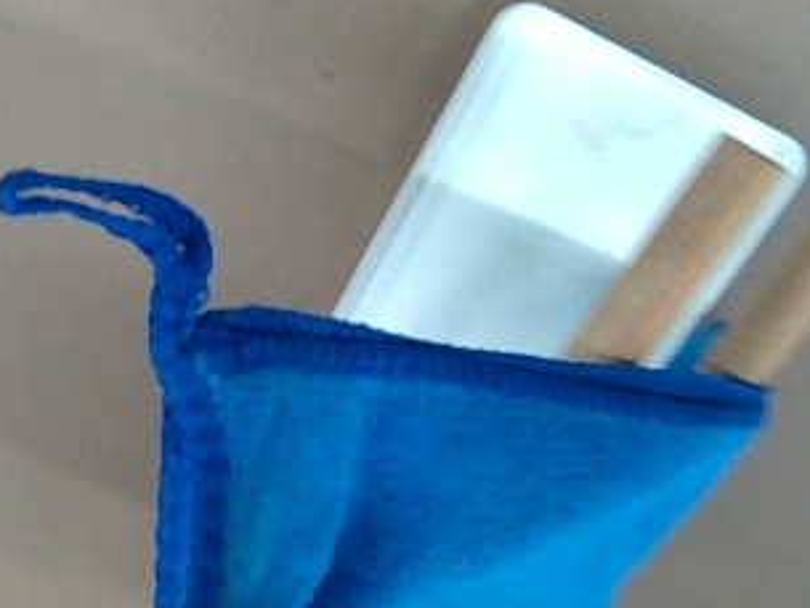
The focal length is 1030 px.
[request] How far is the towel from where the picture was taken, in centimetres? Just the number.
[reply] 20.5
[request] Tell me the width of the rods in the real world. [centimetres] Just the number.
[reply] 1.3
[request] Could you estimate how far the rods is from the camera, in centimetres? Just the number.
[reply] 20.2
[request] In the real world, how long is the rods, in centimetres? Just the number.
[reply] 4.9
